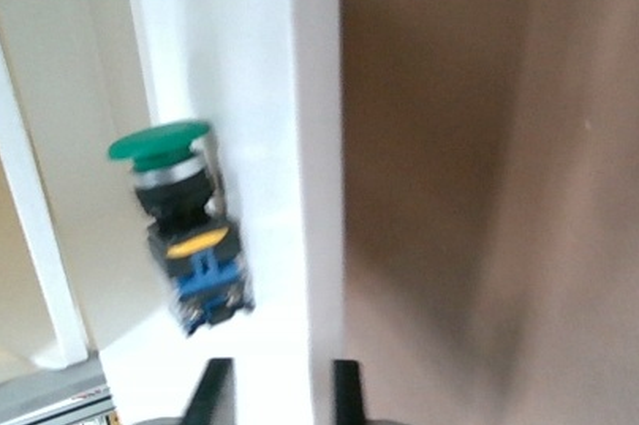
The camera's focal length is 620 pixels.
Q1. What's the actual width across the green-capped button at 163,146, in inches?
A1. 0.7 inches

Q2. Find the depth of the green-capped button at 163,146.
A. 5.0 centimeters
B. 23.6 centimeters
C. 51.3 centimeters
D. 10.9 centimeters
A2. B

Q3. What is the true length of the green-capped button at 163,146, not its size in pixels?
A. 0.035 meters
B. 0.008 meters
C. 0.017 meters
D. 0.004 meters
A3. A

